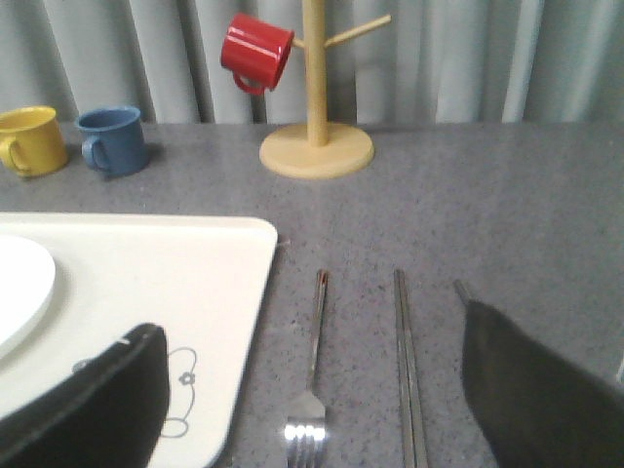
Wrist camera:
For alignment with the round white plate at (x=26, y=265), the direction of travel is left.
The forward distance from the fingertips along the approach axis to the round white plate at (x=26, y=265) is 29.5 centimeters.
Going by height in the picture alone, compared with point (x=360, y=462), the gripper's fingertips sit higher.
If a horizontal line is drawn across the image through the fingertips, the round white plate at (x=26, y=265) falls above it.
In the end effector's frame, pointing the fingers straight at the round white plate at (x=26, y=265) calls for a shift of 25.9 centimeters to the left and 11.8 centimeters down.
